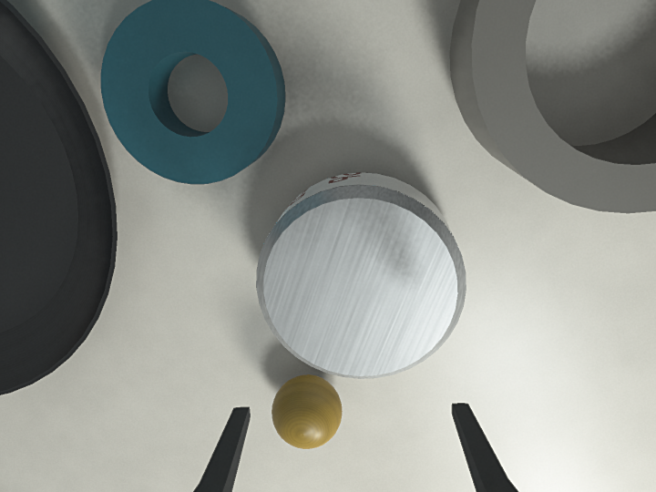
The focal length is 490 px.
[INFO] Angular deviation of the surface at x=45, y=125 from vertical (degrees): 90
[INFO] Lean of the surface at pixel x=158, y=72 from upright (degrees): 0
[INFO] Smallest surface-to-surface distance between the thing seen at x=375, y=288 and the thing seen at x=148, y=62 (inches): 0.9
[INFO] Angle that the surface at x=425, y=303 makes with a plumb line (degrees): 90
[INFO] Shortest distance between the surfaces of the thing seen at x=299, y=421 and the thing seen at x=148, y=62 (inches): 3.9
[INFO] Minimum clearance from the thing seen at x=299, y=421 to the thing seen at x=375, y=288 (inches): 0.6
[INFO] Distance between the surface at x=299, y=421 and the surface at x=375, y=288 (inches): 2.9
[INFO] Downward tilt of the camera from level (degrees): 71
